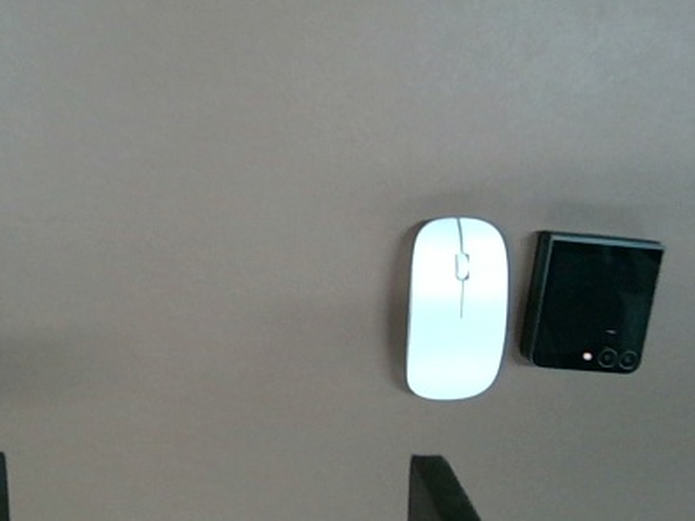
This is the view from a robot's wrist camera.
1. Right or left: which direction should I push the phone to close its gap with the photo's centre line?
Left.
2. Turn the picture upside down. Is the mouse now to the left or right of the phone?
Right.
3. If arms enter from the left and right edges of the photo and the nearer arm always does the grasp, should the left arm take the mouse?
No.
